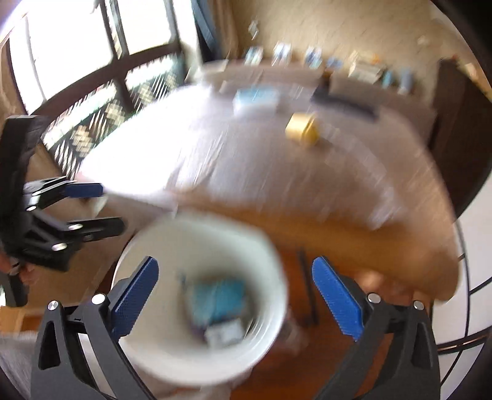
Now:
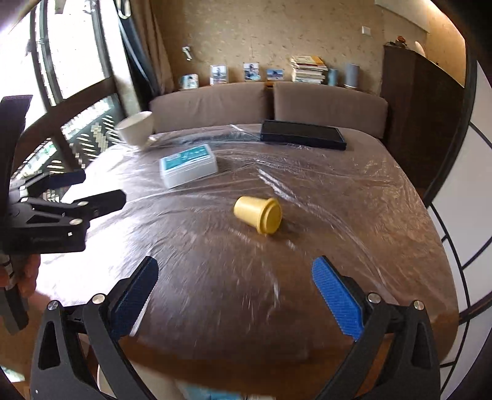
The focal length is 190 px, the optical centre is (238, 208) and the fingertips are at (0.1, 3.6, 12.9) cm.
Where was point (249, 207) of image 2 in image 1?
[296, 126]
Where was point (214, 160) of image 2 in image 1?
[275, 105]
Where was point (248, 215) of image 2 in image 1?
[294, 132]
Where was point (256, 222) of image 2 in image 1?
[299, 135]
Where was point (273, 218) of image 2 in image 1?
[311, 136]
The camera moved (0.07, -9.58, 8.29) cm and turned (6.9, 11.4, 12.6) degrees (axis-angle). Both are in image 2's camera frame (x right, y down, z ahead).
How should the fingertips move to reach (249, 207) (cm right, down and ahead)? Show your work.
Same point in image 1: (296, 126)
Lens distortion: too large to triangulate
Estimated depth ≈ 18.6 cm
Right of the camera = (x − centre x) × depth ÷ focal length = (249 − 238) × 18.6 ÷ 190 = 1.1 cm
Down from the camera = (y − centre y) × depth ÷ focal length = (207 − 208) × 18.6 ÷ 190 = -0.1 cm
Offset = (right, down, depth) − fingertips = (1.1, -0.1, 18.6) − (0.1, 3.6, 12.9) = (1.0, -3.7, 5.7) cm
Between the fingers? no
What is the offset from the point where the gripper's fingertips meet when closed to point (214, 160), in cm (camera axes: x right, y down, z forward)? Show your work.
Same point in image 1: (275, 105)
Lens distortion: too large to triangulate
Estimated depth ≈ 25.9 cm
Right of the camera ≈ -3.3 cm
Down from the camera ≈ -6.7 cm
Offset = (right, down, depth) − fingertips = (-3.3, -6.7, 25.9) − (0.1, 3.6, 12.9) = (-3.4, -10.3, 13.0) cm
Between the fingers? no
